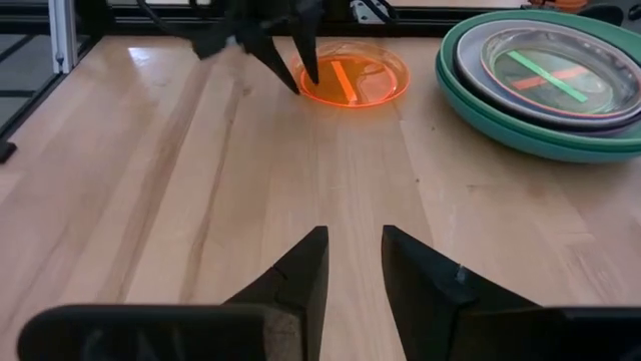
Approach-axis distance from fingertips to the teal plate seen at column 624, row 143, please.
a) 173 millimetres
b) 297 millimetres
a)
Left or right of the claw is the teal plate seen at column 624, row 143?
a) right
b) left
a)
